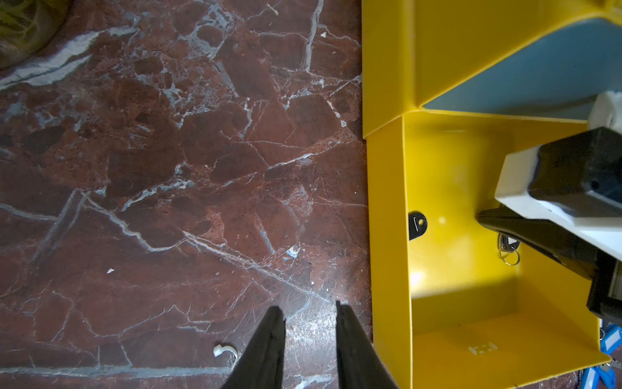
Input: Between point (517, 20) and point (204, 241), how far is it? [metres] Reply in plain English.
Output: The distance of point (204, 241) from point (517, 20) is about 0.215 metres.
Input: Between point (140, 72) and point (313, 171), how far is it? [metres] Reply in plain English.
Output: The distance of point (313, 171) from point (140, 72) is about 0.158 metres.
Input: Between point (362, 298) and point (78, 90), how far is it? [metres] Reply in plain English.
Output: The distance of point (78, 90) from point (362, 298) is about 0.284 metres.
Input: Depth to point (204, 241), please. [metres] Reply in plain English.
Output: Point (204, 241) lies at roughly 0.181 metres from the camera.
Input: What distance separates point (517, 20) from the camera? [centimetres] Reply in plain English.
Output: Point (517, 20) sits 7.8 centimetres from the camera.
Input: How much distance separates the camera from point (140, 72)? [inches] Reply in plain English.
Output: Measured from the camera, point (140, 72) is 6.8 inches away.
